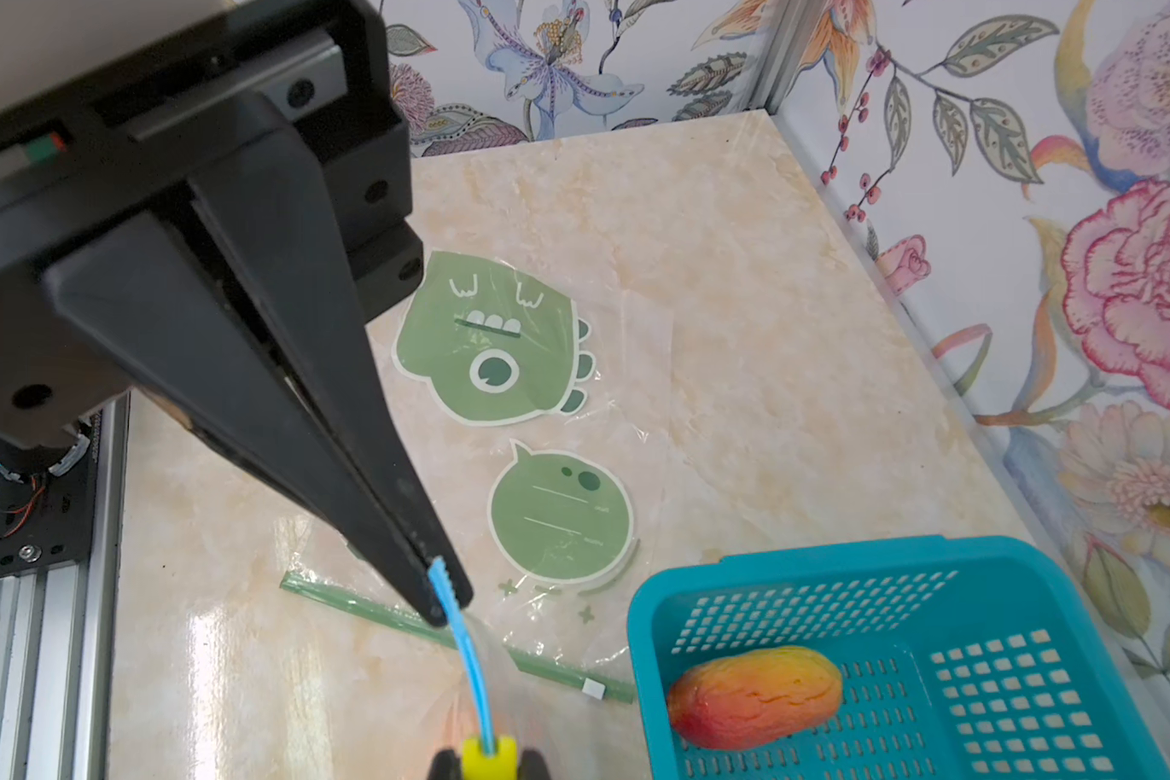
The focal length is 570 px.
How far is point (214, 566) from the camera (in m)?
0.435
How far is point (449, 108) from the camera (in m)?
0.640
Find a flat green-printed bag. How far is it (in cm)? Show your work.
Position in the image: (493, 346)
Edges: (513, 654), (521, 270)
Size in the image = √((521 − 513)² + (654 − 270)²) = 384 px
Real size ≈ 33.6 cm
Distance from the camera = focal length × real size / size in the image = 570 × 33.6 / 384 = 49.9 cm
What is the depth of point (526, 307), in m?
0.544
